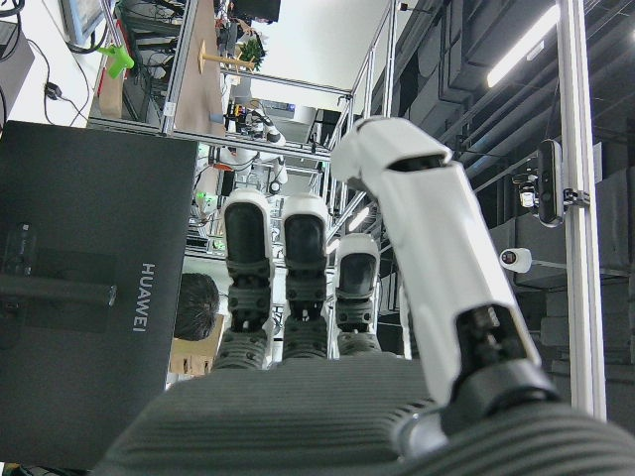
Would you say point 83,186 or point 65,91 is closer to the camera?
point 83,186

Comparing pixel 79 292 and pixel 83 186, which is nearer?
pixel 79 292

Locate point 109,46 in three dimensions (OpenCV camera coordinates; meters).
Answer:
(-0.594, -0.554, 1.302)

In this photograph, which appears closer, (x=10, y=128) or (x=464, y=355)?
(x=464, y=355)

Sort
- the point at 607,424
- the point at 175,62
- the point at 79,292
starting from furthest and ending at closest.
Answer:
the point at 175,62 → the point at 79,292 → the point at 607,424

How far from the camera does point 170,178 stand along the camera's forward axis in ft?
2.49

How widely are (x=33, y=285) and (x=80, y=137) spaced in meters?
0.26

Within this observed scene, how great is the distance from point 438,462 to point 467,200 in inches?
2.48

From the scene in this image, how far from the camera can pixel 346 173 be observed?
150 mm

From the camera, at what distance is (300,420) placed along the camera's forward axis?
0.525 feet

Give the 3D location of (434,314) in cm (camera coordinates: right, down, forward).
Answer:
(2.6, 1.7, 10.4)

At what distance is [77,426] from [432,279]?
74.5 centimetres

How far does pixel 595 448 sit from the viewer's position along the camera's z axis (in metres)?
0.08

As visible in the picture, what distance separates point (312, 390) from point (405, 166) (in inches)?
3.83

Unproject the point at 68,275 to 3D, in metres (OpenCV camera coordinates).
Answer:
(-0.390, 0.053, 0.718)

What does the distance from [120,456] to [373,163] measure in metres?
0.13

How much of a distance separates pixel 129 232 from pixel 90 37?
30.76 inches

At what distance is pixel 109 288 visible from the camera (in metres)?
0.66

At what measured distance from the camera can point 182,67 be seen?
244.6 centimetres

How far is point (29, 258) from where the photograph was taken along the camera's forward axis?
717mm

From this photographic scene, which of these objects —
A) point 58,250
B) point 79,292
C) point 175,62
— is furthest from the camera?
point 175,62

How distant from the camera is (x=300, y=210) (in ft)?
0.63

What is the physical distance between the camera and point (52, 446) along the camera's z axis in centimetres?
67.7
